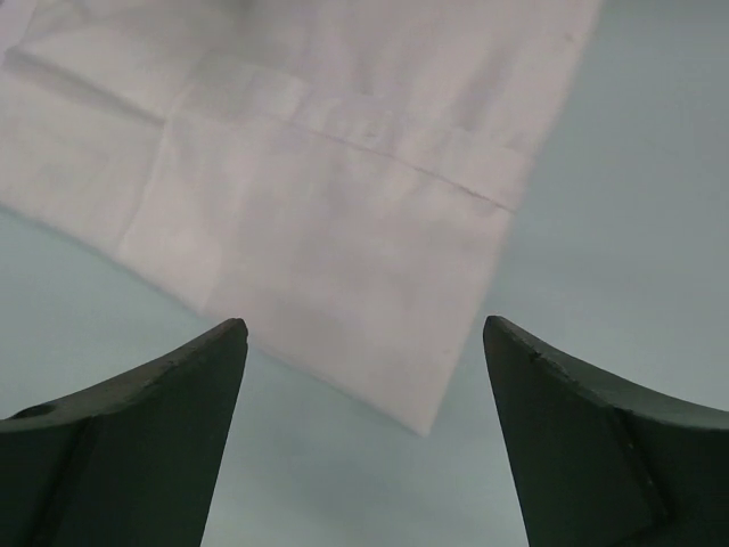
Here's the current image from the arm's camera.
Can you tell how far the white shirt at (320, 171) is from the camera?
25.5 centimetres.
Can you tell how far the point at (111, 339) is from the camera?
30.4 centimetres.
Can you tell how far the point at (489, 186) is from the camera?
23.3 centimetres.
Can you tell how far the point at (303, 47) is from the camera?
26.9 centimetres.
